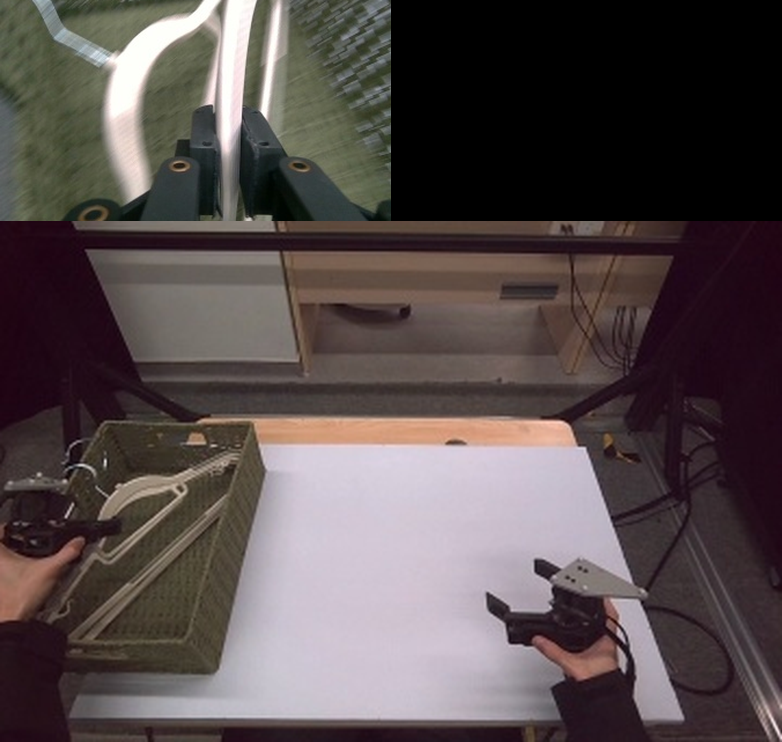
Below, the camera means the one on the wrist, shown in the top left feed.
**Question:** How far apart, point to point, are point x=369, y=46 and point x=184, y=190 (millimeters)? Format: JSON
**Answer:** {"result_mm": 215}

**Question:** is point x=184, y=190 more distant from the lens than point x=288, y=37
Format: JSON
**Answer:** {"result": false}

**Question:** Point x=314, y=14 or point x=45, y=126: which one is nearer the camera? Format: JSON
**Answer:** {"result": "point x=45, y=126"}

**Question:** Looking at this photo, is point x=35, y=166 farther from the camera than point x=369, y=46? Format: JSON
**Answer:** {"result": false}

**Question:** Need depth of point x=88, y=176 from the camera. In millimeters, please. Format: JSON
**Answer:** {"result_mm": 194}

